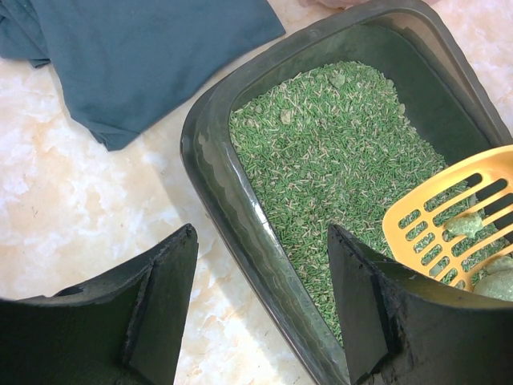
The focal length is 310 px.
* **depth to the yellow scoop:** 18.7 cm.
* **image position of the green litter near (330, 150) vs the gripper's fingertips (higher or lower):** Higher.
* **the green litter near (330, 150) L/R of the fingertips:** Right.
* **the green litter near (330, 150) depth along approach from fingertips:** 15.0 cm.
